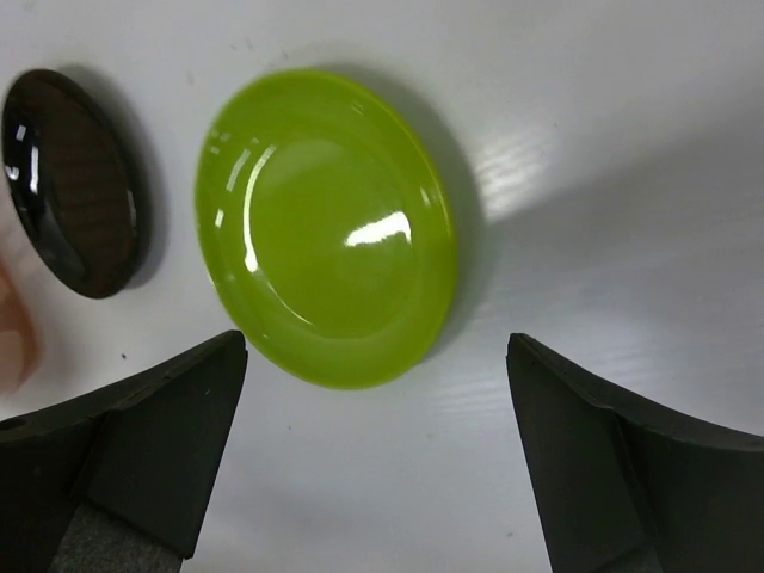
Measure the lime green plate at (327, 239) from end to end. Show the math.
Actual size ≈ 14.8 cm
Endpoints: (286, 72), (364, 386)
Size in pixels = sqrt((364 - 286)^2 + (386 - 72)^2) = 324 px
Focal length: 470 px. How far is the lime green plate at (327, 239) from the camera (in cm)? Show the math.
Depth = focal length * actual size / size in pixels = 470 * 14.8 / 324 = 21.5 cm
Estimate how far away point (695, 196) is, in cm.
15.4
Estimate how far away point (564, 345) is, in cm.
19.0
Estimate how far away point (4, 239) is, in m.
0.41
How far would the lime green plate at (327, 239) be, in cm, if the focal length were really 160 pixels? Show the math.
Depth = focal length * actual size / size in pixels = 160 * 14.8 / 324 = 7.3 cm
